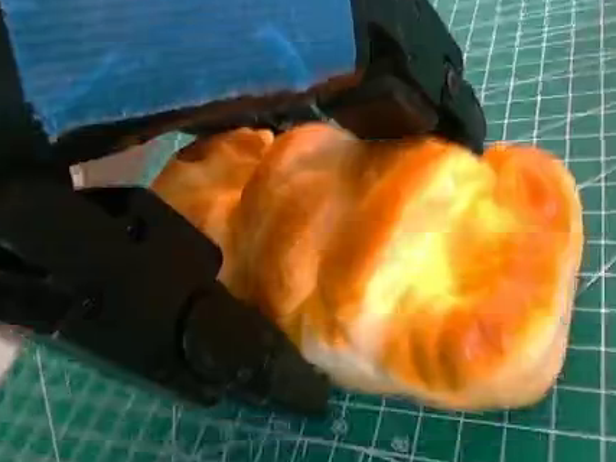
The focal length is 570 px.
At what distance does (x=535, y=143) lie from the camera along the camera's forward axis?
0.538 ft

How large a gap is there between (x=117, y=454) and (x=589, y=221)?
0.142 metres

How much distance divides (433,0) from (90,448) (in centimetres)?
21.4

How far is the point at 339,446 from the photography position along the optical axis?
136 millimetres

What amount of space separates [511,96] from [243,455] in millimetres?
136

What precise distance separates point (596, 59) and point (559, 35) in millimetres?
21

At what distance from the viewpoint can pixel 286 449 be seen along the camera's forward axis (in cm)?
14.2

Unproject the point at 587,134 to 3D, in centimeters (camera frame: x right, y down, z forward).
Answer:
(8.2, -2.8, 15.7)

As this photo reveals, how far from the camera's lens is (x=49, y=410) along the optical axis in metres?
0.187

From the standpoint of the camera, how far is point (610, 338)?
0.121 metres

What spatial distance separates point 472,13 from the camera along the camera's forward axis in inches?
8.75

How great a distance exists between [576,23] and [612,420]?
141 millimetres

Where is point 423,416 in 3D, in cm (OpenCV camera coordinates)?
(2.7, 4.3, 13.1)

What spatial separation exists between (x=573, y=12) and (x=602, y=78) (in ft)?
0.139

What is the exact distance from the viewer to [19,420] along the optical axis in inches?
7.47

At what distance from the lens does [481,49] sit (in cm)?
20.4

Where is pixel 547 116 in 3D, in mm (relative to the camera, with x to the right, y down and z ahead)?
(75, -36, 169)

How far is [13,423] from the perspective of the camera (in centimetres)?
19.0
